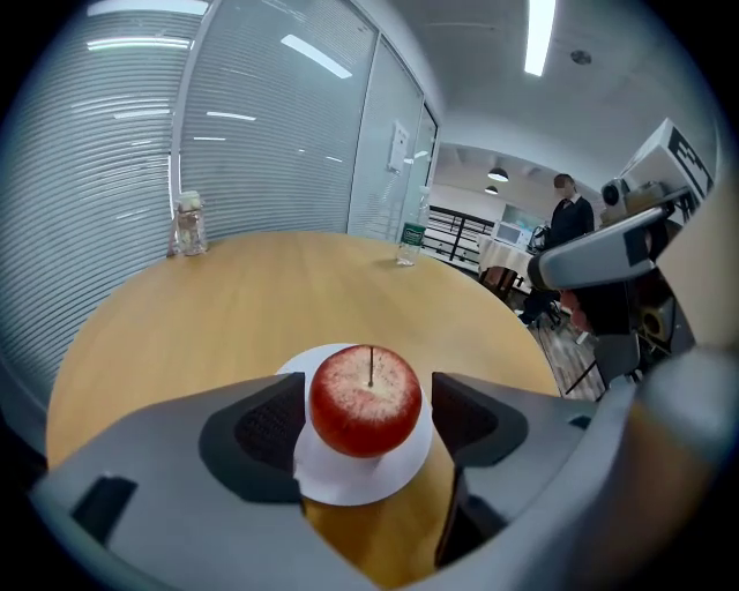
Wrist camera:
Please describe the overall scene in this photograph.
A robotic gripper with grey and black fingers is positioned around a red fruit resting on a white plate-like disc on a round wooden table. Two transparent containers stand towards the far edge of the table, beside glass partitions with horizontal blinds. In the background on the right, a person in dark clothing stands near another robotic arm and a table with a light-coloured cloth.
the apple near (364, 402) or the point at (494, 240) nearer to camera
the apple near (364, 402)
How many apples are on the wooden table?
There is one apple on the wooden table.
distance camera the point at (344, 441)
about 6.8 cm
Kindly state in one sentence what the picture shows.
The picture shows a robotic gripper poised around a red apple on a wooden table in an indoor room with glass partitions.
